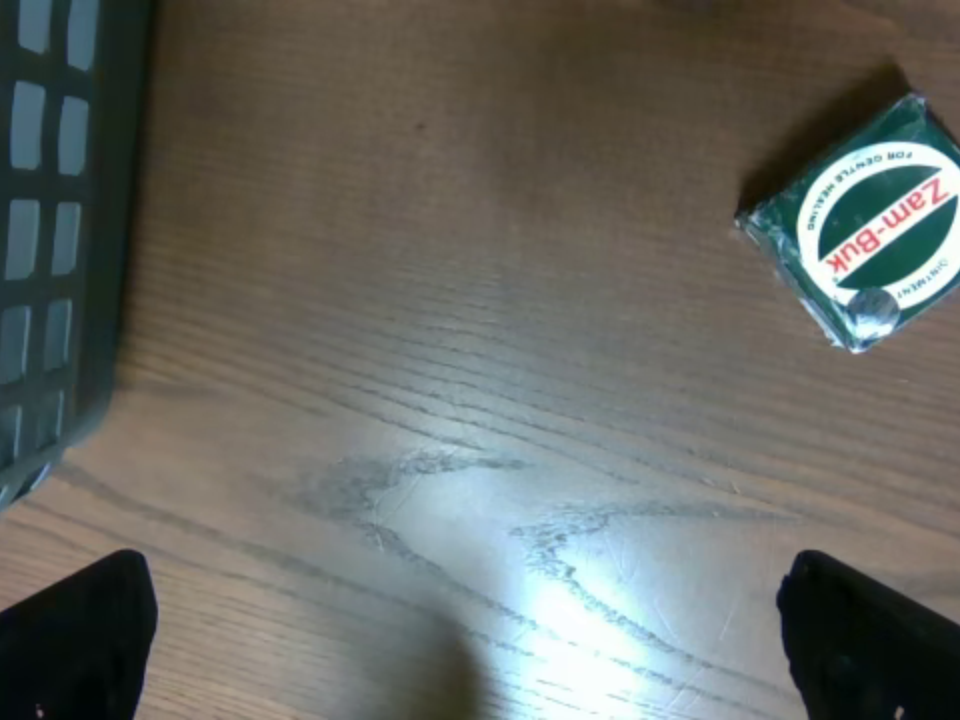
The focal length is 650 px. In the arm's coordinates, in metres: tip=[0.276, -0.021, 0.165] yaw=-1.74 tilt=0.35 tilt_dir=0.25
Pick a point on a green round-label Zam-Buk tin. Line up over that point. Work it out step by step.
Green round-label Zam-Buk tin: pixel (889, 221)
Spot straight below the gripper: (521, 384)
Offset right in the image ≈ 0.123 m
Offset up in the image ≈ 0.065 m
Image right, in the arm's axes = (cos(yaw), sin(yaw)) = (cos(-1.74), sin(-1.74)) = (-0.168, -0.986)
Image up, in the arm's axes = (-sin(yaw), cos(yaw)) = (0.986, -0.168)
Move = offset right * image right + offset up * image up = 0.123 * (-0.168, -0.986) + 0.065 * (0.986, -0.168) = (0.043, -0.132) m
Target = tip + move = (0.276, -0.021) + (0.043, -0.132) = (0.319, -0.153) m
Length of the move = sqrt(0.043^2 + (-0.132)^2) = 0.139 m
Lined up to begin with (within 0.02 m)? 0.139 >= 0.02, so no
